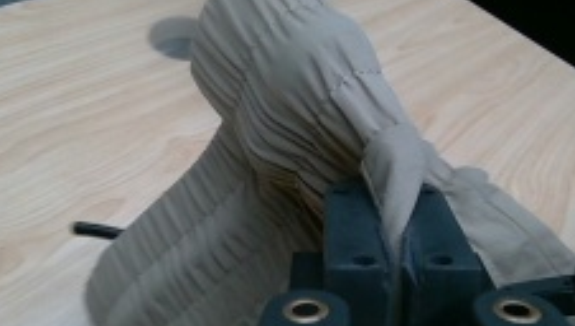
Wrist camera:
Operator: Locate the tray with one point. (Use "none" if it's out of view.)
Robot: none
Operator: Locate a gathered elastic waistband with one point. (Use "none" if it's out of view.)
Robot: (293, 87)
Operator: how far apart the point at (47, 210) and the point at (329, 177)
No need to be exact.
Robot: 198 mm
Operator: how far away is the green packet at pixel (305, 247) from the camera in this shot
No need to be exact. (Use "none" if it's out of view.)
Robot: none
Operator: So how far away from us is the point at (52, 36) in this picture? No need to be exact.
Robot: 364 mm
